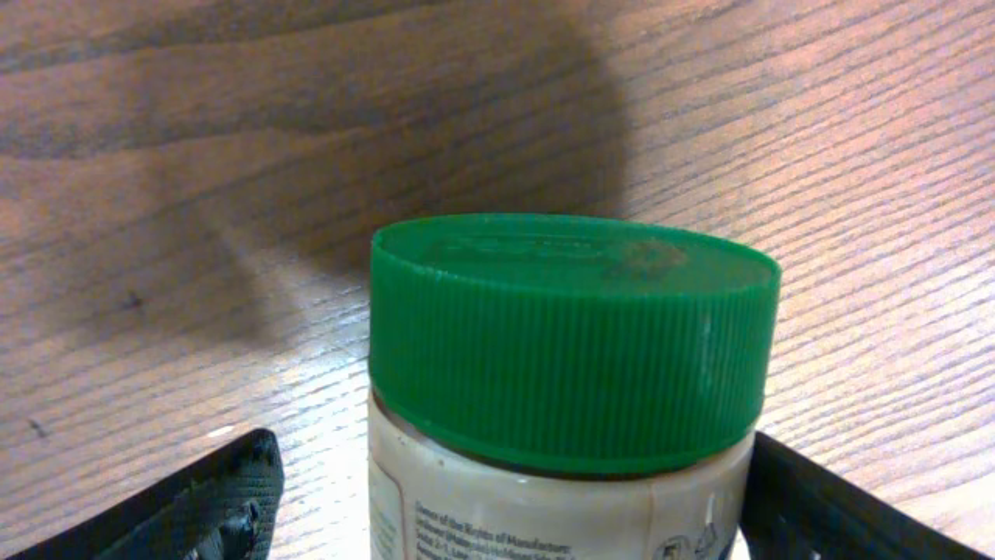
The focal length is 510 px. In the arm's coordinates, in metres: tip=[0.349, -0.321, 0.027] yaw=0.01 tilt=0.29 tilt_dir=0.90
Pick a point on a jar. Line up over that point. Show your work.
Jar: at (574, 343)
Going straight down, the gripper lands at: (472, 384)
Offset right in the picture ≈ 0.003 m
Offset up in the picture ≈ 0.035 m
Picture right, in the arm's axes = (cos(yaw), sin(yaw)) = (cos(0.01), sin(0.01)) = (1.000, 0.010)
Picture up, in the arm's axes = (-sin(yaw), cos(yaw)) = (-0.010, 1.000)
Move = offset right × picture right + offset up × picture up = 0.003 × (1.000, 0.010) + 0.035 × (-0.010, 1.000) = (0.003, 0.035) m
New position = tip + move = (0.349, -0.321) + (0.003, 0.035) = (0.352, -0.286) m
Length of the move = √(0.003² + 0.035²) = 0.035 m
Lined up before the move (within 0.02 m)? 0.035 ≥ 0.02, so no
